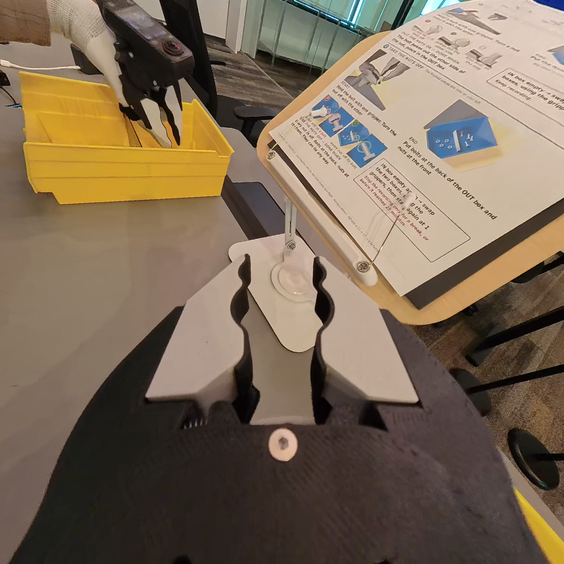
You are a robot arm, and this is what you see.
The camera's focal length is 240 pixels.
pixel 375,107 depth from viewpoint: 28 cm
pixel 32,17 distance from lens: 29 cm
pixel 259,114 behind pixel 339,402 (depth): 105 cm
closer to viewer pixel 57,377 vs pixel 482,496: Pixel 482,496
pixel 429,37 depth: 28 cm
